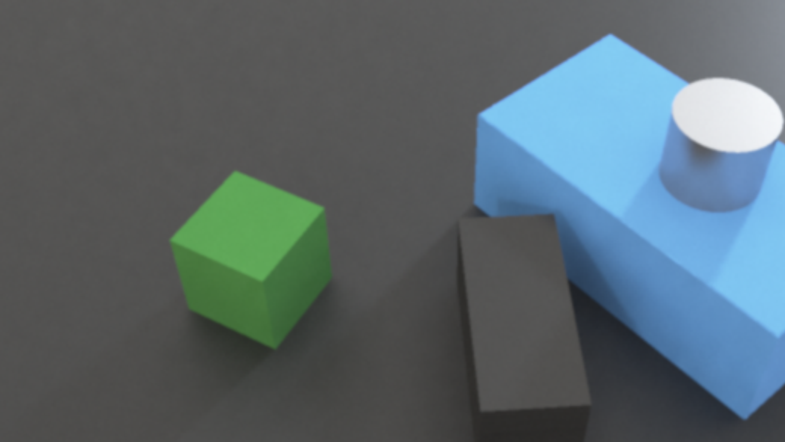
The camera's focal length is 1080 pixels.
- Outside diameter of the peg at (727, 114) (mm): 33 mm
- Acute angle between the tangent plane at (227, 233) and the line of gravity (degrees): 90 degrees
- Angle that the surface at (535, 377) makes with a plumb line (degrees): 90 degrees
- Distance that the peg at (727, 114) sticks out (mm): 26 mm
